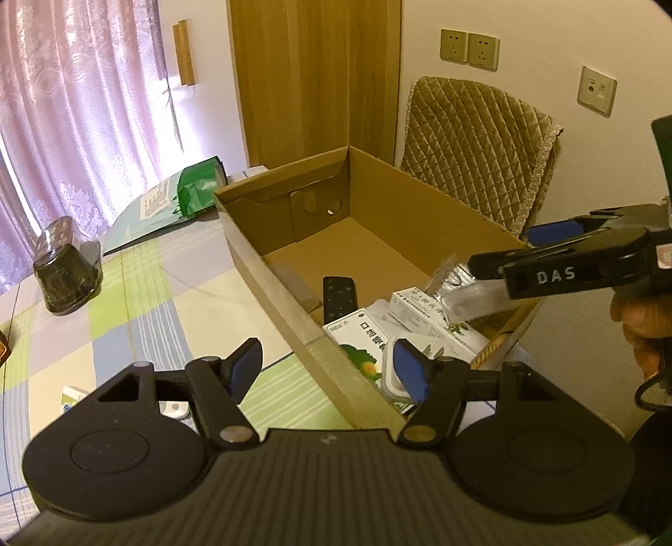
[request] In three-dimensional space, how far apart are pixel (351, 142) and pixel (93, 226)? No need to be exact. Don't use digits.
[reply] forty-seven inches
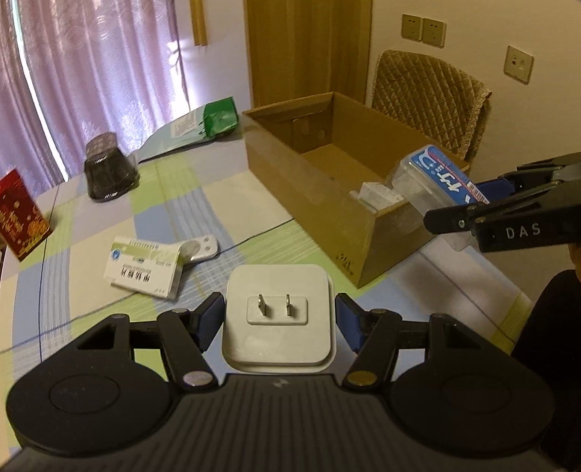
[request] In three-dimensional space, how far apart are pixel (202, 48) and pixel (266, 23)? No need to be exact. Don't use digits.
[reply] seventeen inches
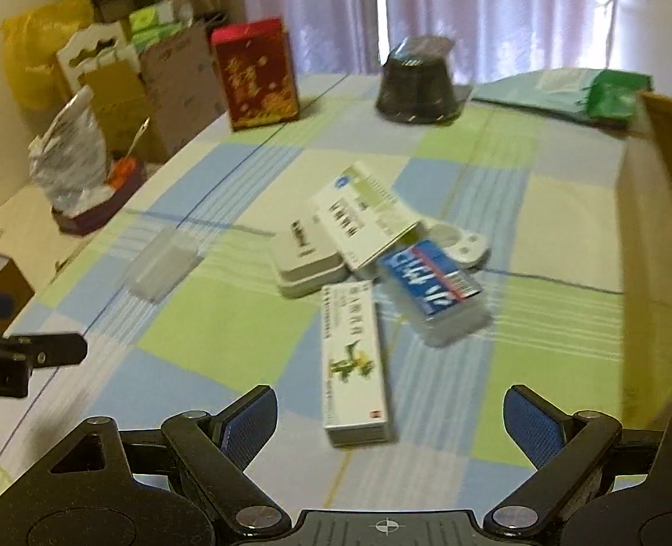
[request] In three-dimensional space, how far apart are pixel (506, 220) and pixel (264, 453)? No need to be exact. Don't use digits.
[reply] twelve inches
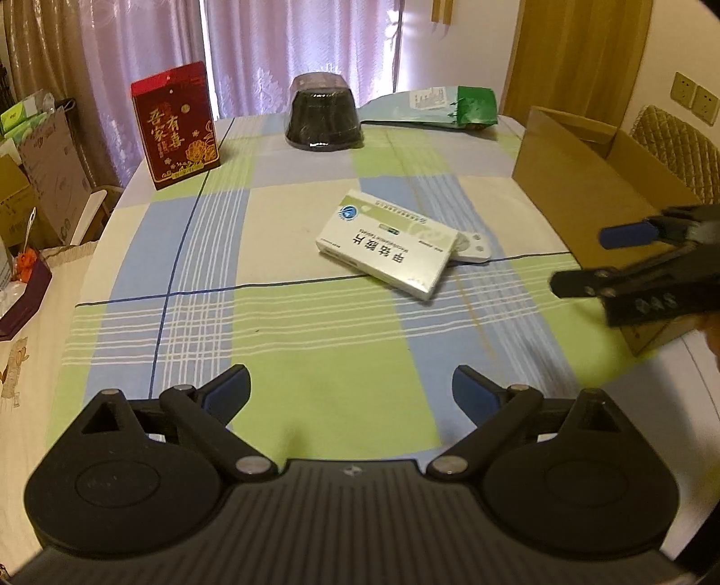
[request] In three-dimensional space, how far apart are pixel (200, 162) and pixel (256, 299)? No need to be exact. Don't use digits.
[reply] ten inches
